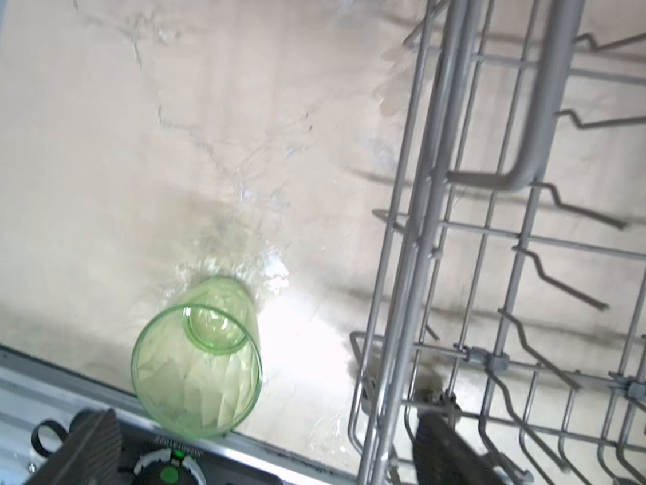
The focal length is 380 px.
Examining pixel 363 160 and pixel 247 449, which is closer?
pixel 363 160

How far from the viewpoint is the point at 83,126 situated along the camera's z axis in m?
0.285

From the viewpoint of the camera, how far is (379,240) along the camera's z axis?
0.326 metres

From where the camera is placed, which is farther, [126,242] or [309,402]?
[309,402]

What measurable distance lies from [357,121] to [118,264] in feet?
0.748

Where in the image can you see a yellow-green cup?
[197,359]

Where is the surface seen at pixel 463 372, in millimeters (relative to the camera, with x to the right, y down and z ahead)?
(112, 99, 350)

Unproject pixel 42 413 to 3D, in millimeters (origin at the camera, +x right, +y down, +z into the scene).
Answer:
(-257, 146, 325)

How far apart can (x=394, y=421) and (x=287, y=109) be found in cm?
21.7

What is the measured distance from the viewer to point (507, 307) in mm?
341

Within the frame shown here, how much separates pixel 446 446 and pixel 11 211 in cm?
36.0

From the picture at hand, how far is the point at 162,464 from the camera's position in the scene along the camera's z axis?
1.077 ft

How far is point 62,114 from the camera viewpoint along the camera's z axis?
0.922 feet

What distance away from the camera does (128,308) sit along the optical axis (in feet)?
1.038

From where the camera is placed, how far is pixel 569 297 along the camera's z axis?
34.6cm

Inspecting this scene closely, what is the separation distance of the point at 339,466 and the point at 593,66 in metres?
0.364

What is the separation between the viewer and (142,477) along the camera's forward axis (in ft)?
1.059
